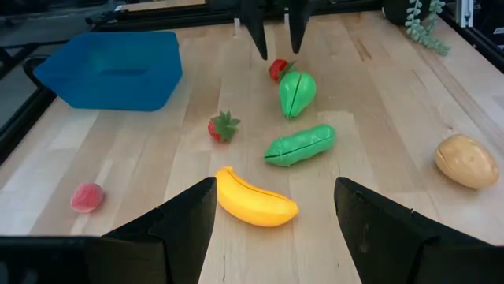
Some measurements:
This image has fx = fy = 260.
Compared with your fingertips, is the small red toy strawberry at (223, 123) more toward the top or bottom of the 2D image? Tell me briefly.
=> The small red toy strawberry at (223, 123) is closer to the top edge than the fingertips.
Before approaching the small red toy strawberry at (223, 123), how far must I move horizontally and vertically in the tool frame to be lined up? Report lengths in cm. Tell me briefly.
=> Go 4.9 cm to the left and 2.8 cm down.
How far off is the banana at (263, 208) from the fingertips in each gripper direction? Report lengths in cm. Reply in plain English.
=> Approximately 0.2 cm to the left, 8.0 cm down and 10.4 cm forward.
